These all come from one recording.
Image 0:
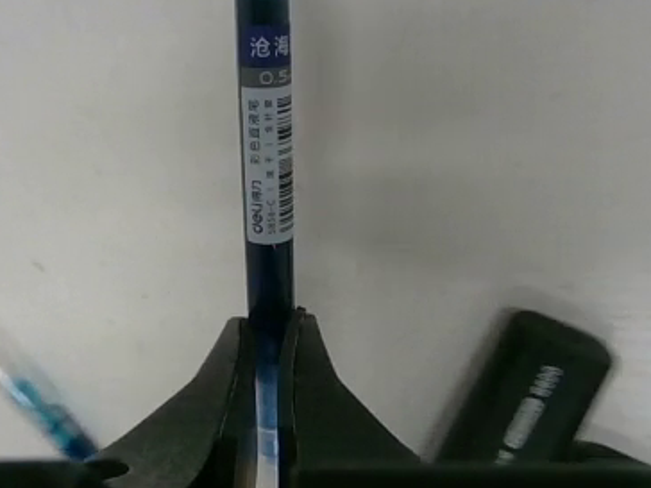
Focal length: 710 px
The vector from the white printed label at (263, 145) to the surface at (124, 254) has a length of 10.4 cm.
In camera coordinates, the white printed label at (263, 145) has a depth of 11.8 cm.
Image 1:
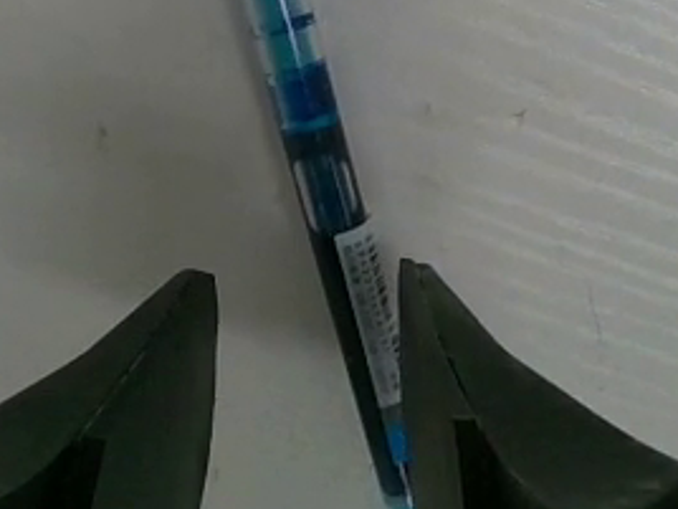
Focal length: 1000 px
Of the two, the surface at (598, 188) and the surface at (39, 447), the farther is the surface at (598, 188).
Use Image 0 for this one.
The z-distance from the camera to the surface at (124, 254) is 20.7 cm.
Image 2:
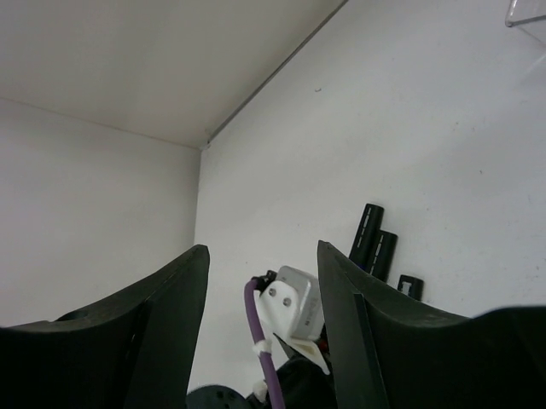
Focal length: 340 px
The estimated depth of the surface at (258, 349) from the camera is 19.9 cm.
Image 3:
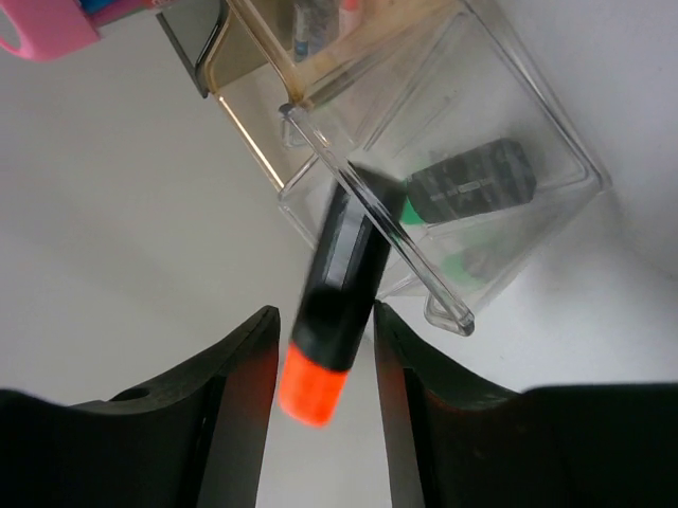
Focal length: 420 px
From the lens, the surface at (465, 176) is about 16.7 cm away.
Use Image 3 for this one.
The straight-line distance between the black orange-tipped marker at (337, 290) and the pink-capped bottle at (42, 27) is 18.3 cm.
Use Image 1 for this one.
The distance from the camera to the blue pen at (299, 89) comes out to 15.0 cm.
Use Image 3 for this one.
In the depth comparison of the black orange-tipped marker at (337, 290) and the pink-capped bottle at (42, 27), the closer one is the black orange-tipped marker.
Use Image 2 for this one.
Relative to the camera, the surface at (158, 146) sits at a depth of 98.2 cm.
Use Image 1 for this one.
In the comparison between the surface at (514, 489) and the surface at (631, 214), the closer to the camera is the surface at (514, 489).
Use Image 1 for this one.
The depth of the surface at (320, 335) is 17.0 cm.
